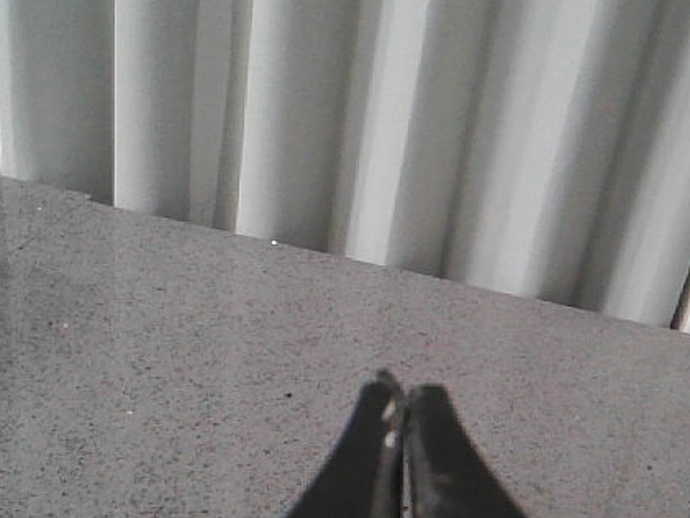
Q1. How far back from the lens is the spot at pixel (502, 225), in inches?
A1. 28.0 inches

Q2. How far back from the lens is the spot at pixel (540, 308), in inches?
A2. 27.6 inches

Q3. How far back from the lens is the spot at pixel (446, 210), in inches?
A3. 28.5 inches

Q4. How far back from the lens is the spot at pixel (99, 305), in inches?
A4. 24.9 inches

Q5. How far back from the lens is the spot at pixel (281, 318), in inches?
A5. 25.3 inches

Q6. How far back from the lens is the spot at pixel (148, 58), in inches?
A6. 27.8 inches

